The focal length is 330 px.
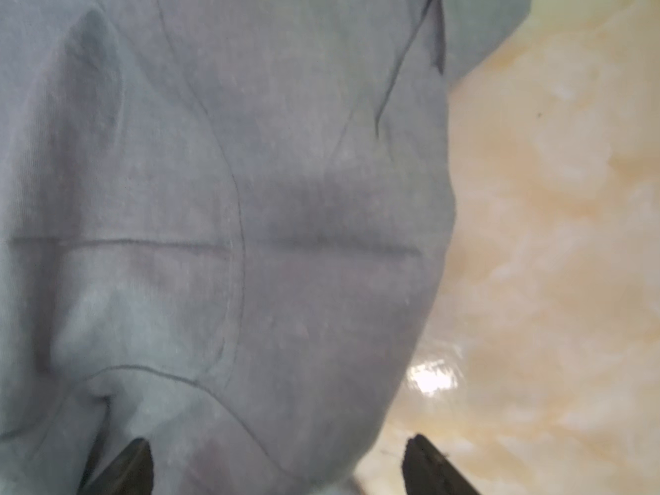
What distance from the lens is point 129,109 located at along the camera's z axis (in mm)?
121

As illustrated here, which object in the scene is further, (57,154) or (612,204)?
(612,204)

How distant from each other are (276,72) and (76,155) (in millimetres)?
83

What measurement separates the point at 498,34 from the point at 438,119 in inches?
1.27

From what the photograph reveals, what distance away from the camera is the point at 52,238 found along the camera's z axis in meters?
0.114

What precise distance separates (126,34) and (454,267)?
15.0 cm

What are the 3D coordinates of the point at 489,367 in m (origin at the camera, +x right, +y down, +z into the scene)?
(0.061, 0.044, 0.140)

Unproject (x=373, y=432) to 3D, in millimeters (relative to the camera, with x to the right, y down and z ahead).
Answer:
(17, 72, 138)

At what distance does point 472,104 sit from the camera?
0.137 m

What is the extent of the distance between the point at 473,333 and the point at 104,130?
0.163 meters

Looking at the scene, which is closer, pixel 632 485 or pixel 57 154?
pixel 57 154

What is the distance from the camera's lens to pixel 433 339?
0.456ft

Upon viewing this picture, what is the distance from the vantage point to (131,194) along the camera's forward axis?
0.121 metres

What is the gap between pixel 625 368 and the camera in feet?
0.464

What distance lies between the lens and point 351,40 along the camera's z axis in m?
0.129

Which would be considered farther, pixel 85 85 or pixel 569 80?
pixel 569 80

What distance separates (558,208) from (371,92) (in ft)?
0.262

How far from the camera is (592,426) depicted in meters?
0.142

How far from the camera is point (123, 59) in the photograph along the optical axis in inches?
4.74

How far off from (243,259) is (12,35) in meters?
0.125

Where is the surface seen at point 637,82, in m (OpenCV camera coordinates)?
(0.105, -0.053, 0.140)
